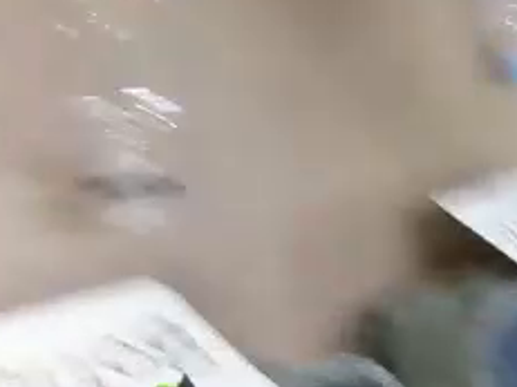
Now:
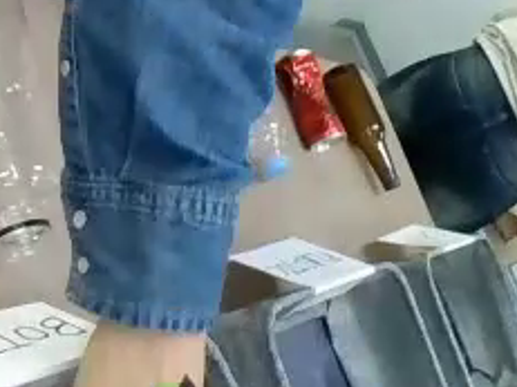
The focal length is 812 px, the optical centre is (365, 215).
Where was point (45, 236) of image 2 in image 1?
[178, 172]
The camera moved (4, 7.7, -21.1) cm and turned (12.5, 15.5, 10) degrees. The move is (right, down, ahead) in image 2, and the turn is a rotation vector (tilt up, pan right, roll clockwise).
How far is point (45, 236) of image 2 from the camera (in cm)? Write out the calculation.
In image 1: (178, 172)
Lens distortion: too large to triangulate
Depth ≈ 59.0 cm
